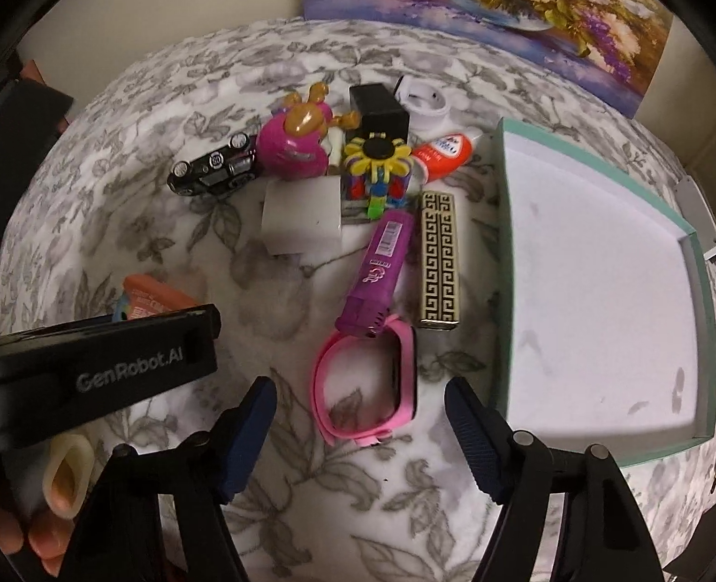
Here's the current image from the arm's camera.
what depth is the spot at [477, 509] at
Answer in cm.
Depth: 11 centimetres.
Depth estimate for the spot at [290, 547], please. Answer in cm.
It's 10 centimetres away.
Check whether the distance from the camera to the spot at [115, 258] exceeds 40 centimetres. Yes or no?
no
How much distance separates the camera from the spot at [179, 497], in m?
Its depth is about 0.04 metres.
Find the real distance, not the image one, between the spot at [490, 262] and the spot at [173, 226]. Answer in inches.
Looks like 8 inches.
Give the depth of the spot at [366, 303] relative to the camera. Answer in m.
The camera is 0.13 metres from the spot at [366, 303].
